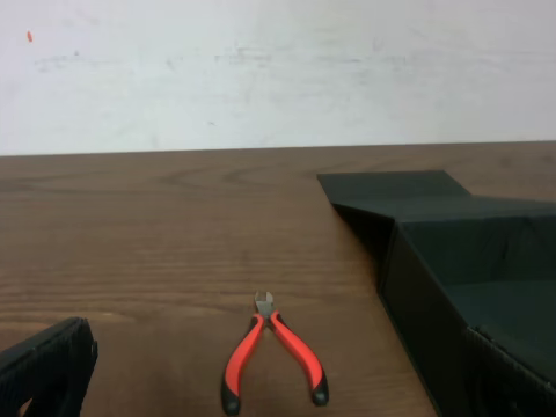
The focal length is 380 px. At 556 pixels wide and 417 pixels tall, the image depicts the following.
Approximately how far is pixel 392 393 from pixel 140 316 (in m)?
0.20

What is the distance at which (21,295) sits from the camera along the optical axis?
0.33 metres

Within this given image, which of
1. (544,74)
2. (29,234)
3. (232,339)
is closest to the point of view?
(232,339)

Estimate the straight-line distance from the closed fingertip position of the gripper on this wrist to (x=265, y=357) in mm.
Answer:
204

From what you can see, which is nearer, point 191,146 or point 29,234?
point 29,234

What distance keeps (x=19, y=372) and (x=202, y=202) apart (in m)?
0.40

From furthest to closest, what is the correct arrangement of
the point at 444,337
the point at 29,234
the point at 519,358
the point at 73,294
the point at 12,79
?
1. the point at 12,79
2. the point at 29,234
3. the point at 73,294
4. the point at 444,337
5. the point at 519,358

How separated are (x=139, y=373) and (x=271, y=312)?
0.365 feet

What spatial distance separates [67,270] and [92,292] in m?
0.04

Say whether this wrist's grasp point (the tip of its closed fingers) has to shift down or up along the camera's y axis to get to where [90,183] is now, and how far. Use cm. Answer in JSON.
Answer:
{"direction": "up", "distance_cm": 6.7}

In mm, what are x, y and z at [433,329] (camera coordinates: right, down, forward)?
(104, 81, 250)

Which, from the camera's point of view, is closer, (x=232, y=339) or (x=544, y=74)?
(x=232, y=339)

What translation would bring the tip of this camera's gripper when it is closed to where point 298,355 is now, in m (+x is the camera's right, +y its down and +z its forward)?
(0.016, 0.076, 0.186)

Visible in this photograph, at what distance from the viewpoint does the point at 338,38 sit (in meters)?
0.53

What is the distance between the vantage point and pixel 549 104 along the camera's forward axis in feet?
2.08

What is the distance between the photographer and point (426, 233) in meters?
0.32

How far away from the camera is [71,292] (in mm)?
332

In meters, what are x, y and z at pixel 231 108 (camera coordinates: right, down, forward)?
(-0.070, -0.149, 0.560)

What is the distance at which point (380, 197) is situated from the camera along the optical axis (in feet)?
1.58

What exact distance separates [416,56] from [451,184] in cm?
20.0

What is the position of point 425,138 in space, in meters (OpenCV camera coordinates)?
(0.248, -0.118, 0.631)

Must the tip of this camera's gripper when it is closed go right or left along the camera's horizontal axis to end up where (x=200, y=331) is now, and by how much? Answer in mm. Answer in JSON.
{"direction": "left", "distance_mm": 61}

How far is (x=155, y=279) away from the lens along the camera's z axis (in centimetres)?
34.9

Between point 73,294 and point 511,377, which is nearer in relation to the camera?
point 511,377

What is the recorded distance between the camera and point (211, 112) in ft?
1.84

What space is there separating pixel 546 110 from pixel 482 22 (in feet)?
0.70

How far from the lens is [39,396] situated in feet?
0.26
